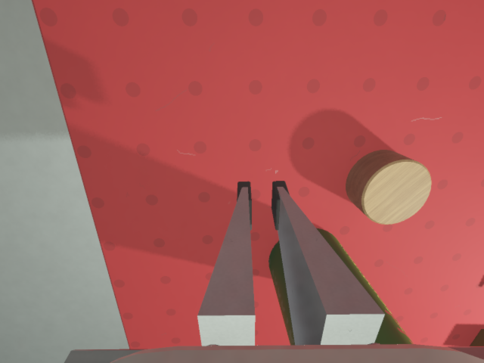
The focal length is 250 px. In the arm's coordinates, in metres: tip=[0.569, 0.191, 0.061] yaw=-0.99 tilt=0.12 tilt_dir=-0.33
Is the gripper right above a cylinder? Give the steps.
Cylinder: pixel (388, 186)
Going straight down, the gripper lands at: (251, 167)
Error right in the picture ≈ 0.095 m
Error up in the picture ≈ -0.008 m
Picture right, in the arm's axes = (cos(yaw), sin(yaw)) = (cos(-0.99), sin(-0.99)) = (0.549, -0.836)
Picture up, in the arm's axes = (-sin(yaw), cos(yaw)) = (0.836, 0.549)
Move = error right · picture right + error up · picture up = 0.095 · (0.549, -0.836) + (-0.008) · (0.836, 0.549) = (0.045, -0.084) m
Goal = tip + move = (0.569, 0.191) + (0.045, -0.084) = (0.614, 0.107) m
Distance to move = √(0.045² + (-0.084)²) = 0.095 m
Lined up (within 0.02 m)? 0.095 ≥ 0.02, so no
